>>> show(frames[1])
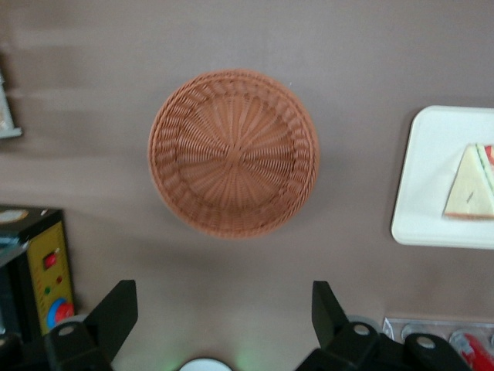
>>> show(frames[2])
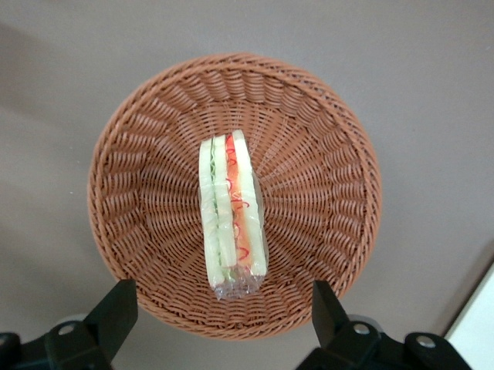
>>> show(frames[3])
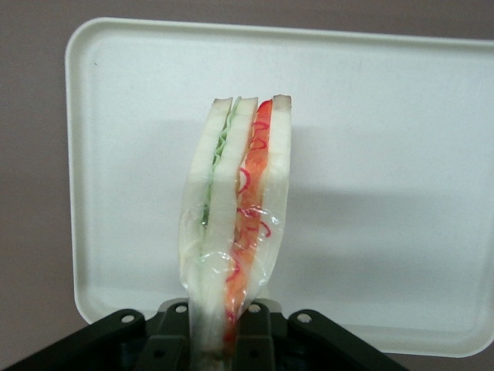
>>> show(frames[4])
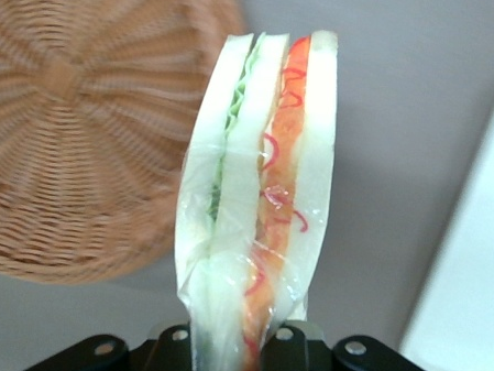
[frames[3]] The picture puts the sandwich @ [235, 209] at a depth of 13.0 cm.
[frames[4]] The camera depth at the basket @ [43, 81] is 33.6 cm.
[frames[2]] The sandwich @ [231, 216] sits 24.7 cm from the camera.
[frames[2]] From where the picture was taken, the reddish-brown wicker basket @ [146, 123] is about 30.4 cm away.
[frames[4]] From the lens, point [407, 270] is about 33.8 cm away.
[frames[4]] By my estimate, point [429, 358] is 35.0 cm from the camera.
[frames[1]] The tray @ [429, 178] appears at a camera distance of 56.3 cm.
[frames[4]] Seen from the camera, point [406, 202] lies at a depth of 32.6 cm.
